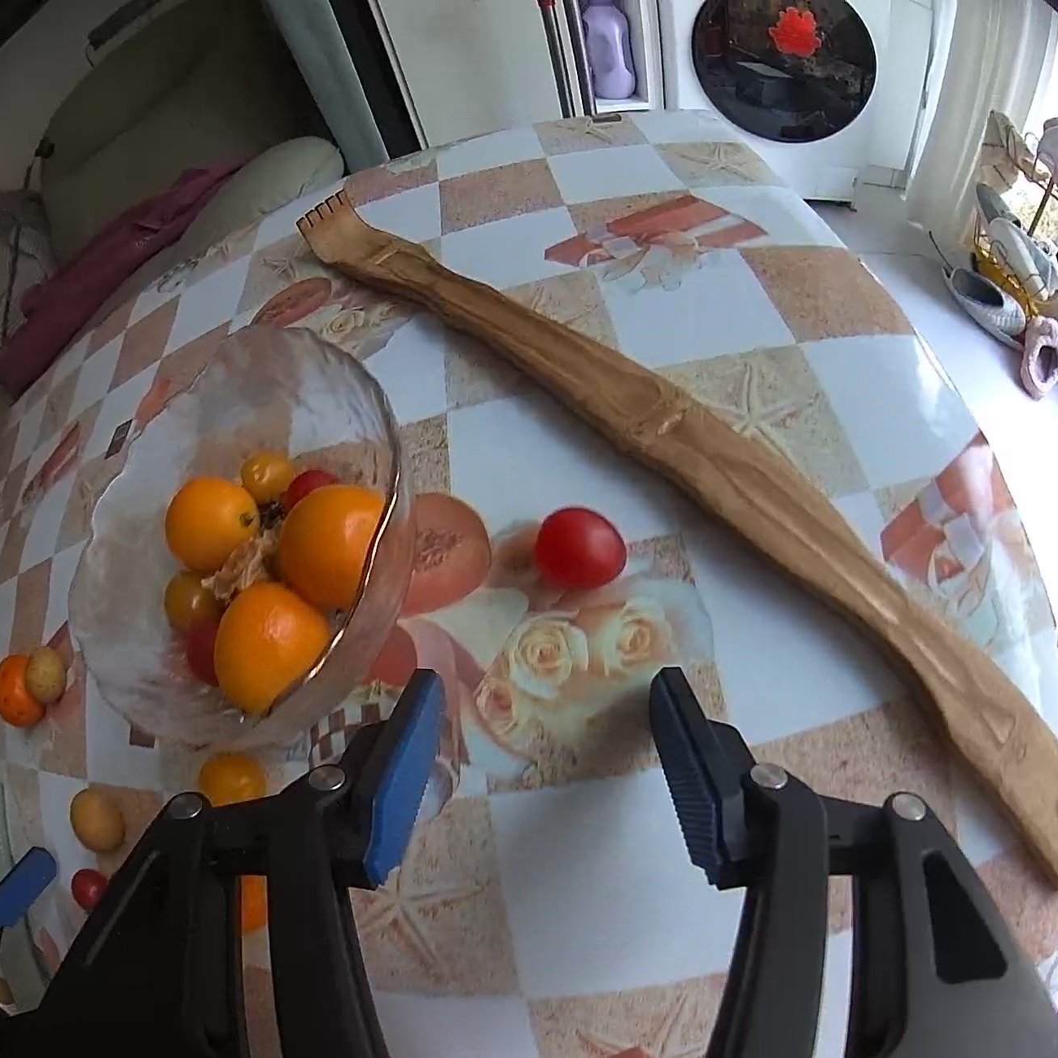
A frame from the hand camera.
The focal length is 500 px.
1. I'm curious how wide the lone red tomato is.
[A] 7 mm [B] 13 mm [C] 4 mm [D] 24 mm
[D]
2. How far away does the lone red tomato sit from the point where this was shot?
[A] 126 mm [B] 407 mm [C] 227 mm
[A]
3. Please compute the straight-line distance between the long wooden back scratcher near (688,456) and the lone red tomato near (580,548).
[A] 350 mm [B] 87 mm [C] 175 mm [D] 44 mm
[D]
